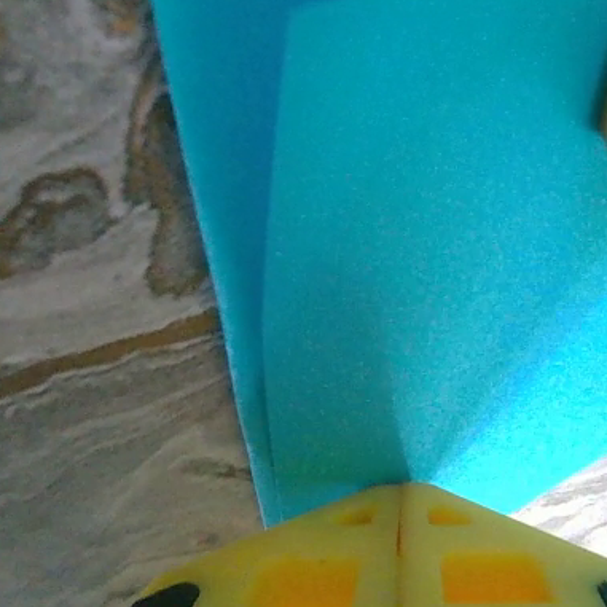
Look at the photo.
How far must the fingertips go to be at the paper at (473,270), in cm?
4.2 cm
